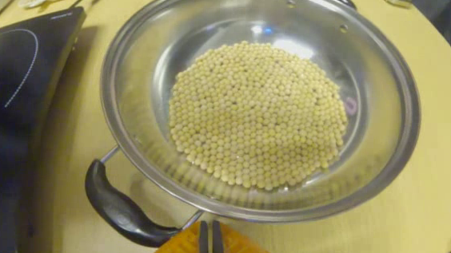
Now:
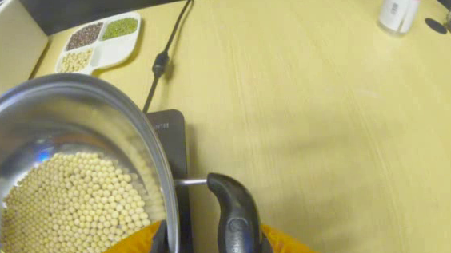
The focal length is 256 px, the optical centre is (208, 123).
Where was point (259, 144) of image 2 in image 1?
hidden
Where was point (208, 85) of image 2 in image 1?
[118, 7]
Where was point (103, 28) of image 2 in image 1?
out of view
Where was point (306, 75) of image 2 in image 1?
out of view
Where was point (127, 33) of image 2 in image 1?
out of view
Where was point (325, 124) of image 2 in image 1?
hidden
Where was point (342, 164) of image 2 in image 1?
hidden
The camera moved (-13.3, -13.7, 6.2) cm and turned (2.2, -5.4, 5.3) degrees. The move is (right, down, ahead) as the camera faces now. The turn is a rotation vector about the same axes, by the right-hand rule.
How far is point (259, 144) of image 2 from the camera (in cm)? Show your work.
In image 1: hidden, so can't triangulate
Depth ≈ 27.4 cm
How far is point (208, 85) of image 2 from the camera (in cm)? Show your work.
In image 1: (118, 7)
Lens distortion: too large to triangulate
Depth ≈ 32.9 cm
